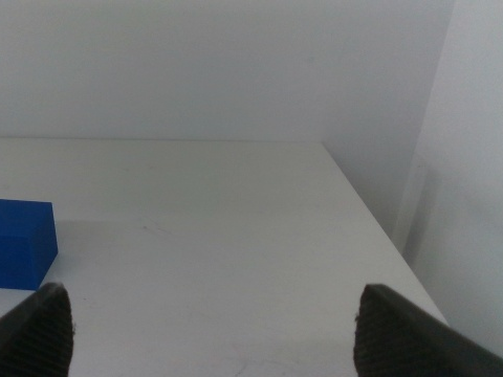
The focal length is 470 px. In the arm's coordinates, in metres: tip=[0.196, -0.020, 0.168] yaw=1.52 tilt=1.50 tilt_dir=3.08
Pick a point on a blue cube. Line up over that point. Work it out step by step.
Blue cube: pixel (9, 242)
Going straight down, the gripper lands: below the picture
Gap right in the picture: about -0.137 m
Gap up in the picture: about 0.207 m
Picture right, in the arm's axes = (cos(yaw), sin(yaw)) = (cos(1.52), sin(1.52)) = (0.051, 0.999)
Picture up, in the arm's axes = (-sin(yaw), cos(yaw)) = (-0.999, 0.051)
Move = gap right * picture right + gap up * picture up = -0.137 * (0.051, 0.999) + 0.207 * (-0.999, 0.051) = (-0.214, -0.126) m
Target = tip + move = (0.196, -0.020) + (-0.214, -0.126) = (-0.018, -0.146) m
Length of the move = sqrt((-0.214)^2 + (-0.126)^2) = 0.248 m
Lined up before the move (within 0.02 m)? 0.248 >= 0.02, so no
